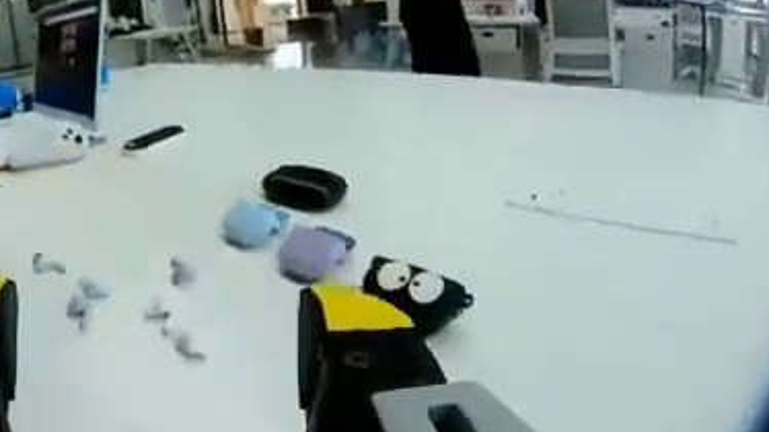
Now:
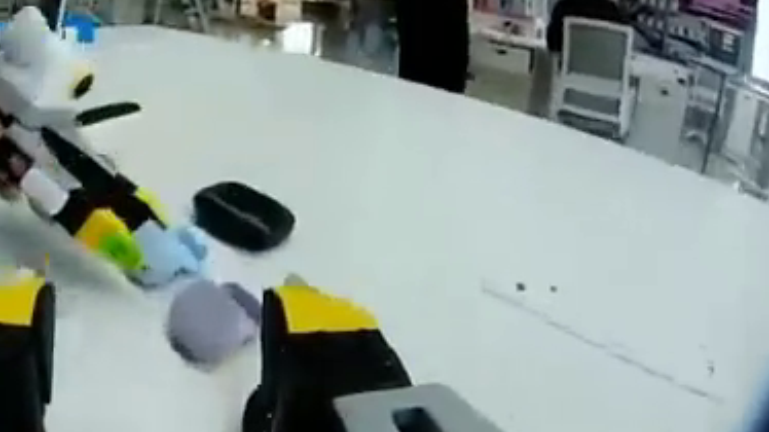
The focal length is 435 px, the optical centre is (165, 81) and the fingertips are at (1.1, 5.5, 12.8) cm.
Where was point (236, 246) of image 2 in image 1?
[304, 209]
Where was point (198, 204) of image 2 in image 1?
[266, 187]
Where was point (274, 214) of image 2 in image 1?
[329, 180]
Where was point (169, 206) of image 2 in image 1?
[242, 195]
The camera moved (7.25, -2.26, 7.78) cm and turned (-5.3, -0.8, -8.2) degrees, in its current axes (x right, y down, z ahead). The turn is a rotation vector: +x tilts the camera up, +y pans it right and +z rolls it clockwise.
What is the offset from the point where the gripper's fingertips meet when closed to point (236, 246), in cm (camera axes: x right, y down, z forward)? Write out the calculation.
Match in image 1: (304, 209)
Lens distortion: too large to triangulate
Estimated depth ≈ 32.7 cm
Right of the camera ≈ 5.7 cm
Down from the camera ≈ 13.2 cm
Offset = (right, down, depth) - fingertips = (5.7, 13.2, 32.7) - (1.1, 5.5, 12.8) = (4.6, 7.7, 19.9) cm
Between the fingers? no
